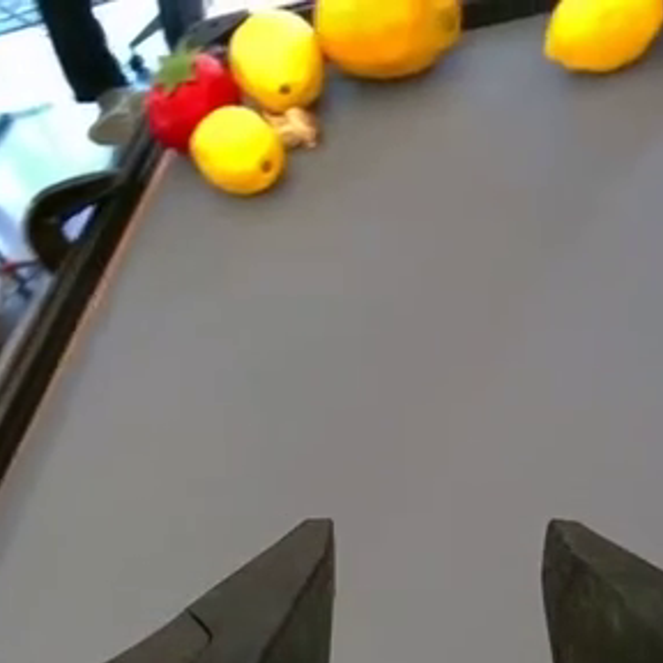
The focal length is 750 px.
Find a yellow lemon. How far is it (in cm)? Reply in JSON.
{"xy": [275, 61], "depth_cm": 50.3}
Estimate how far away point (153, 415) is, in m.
0.399
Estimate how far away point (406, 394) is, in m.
0.357
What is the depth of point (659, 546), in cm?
27.7
